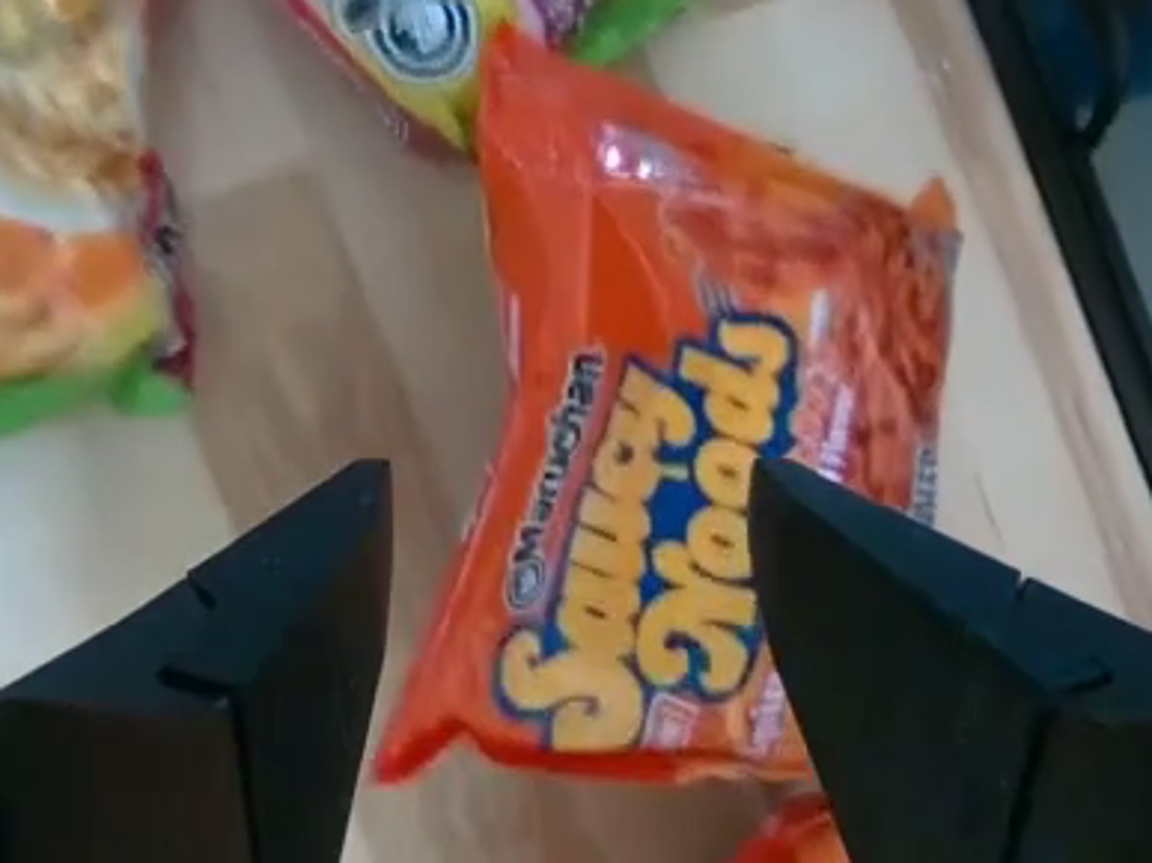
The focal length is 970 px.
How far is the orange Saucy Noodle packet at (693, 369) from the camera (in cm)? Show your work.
Physical span ≈ 13.0 cm
Opposite edges: (632, 777), (730, 129)
Span in pixels = √((730 - 632)² + (777 - 129)²) = 655 px
Distance = focal length · physical span / span in pixels = 970 · 13.0 / 655 = 19.3 cm
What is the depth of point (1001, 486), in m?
0.26
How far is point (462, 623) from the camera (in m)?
0.17
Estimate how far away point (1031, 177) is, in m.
0.27
